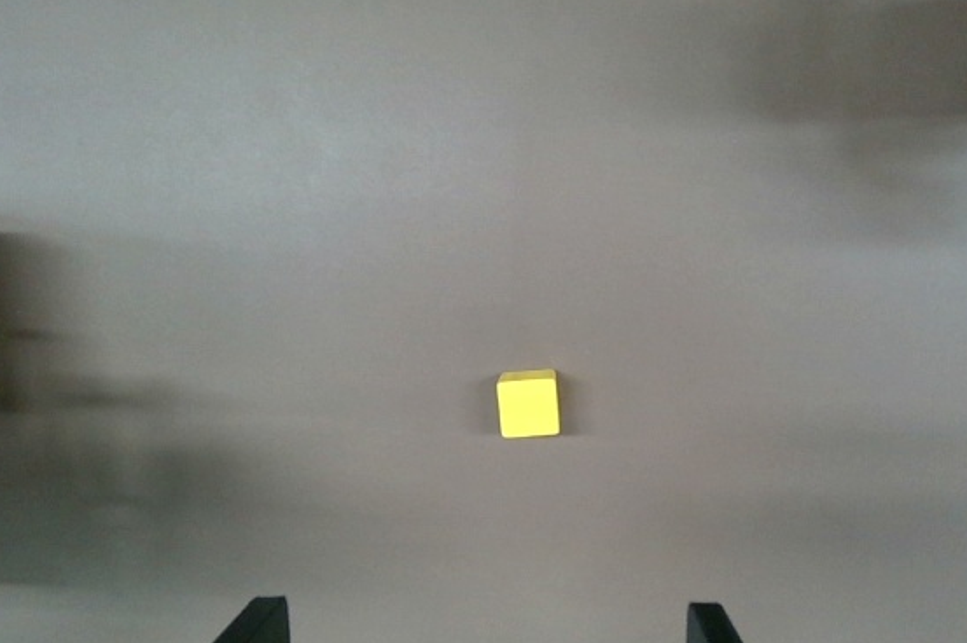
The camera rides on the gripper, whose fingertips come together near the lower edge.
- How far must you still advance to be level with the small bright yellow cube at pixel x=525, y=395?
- Close to 0.403 m.
